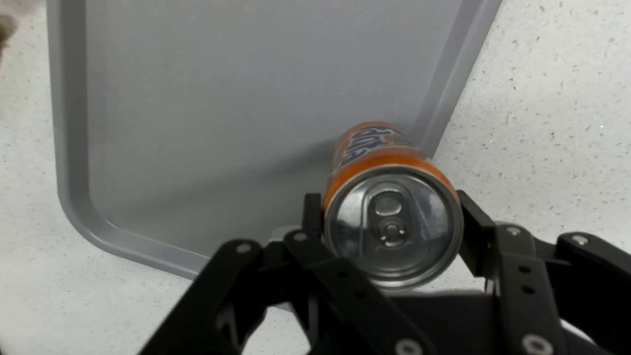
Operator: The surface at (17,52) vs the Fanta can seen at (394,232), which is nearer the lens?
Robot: Fanta can seen at (394,232)
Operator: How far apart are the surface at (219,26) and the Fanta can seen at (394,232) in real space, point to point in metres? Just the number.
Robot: 0.207
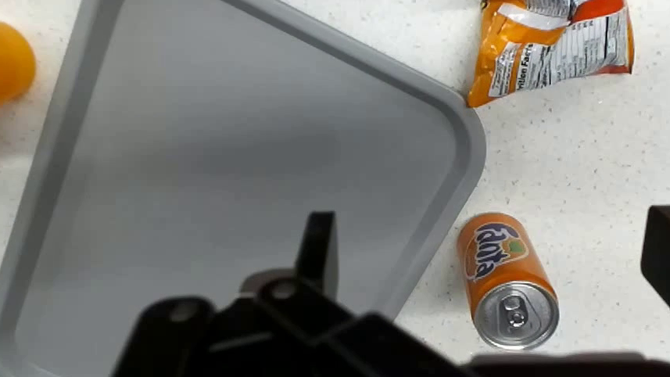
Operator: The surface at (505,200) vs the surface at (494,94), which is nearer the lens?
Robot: surface at (494,94)
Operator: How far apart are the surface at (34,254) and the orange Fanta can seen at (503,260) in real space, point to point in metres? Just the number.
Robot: 0.378
